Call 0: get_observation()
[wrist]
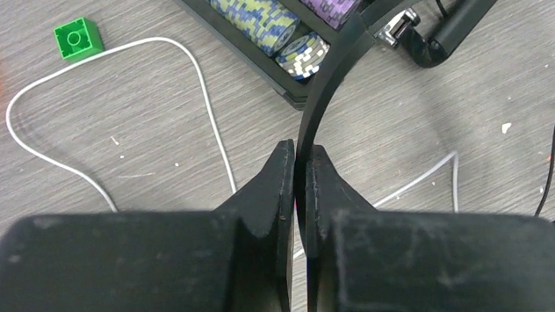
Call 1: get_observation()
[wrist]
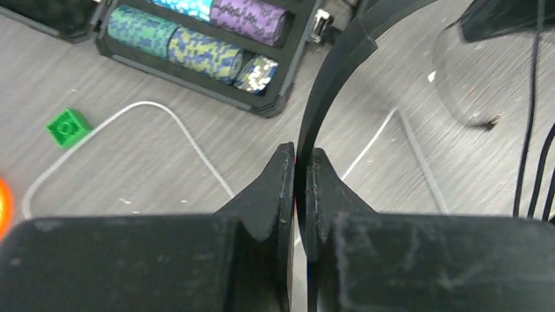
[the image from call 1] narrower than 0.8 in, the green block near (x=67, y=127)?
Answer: No.
